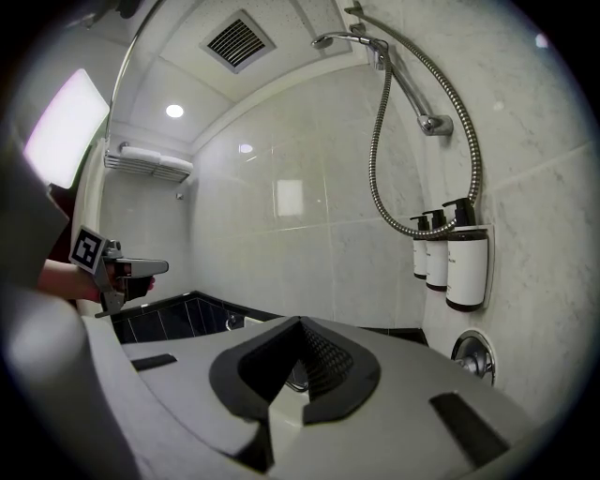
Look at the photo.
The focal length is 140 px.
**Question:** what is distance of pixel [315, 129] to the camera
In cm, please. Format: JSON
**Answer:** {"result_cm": 50.4}

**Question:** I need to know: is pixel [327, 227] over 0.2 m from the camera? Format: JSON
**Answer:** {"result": true}

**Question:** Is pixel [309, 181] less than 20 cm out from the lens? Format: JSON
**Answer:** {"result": false}

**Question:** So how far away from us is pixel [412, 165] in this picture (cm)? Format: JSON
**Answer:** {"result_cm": 36.9}

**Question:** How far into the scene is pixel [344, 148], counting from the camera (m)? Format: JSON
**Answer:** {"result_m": 0.462}

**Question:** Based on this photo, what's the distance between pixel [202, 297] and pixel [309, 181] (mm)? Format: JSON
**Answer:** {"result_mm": 1154}

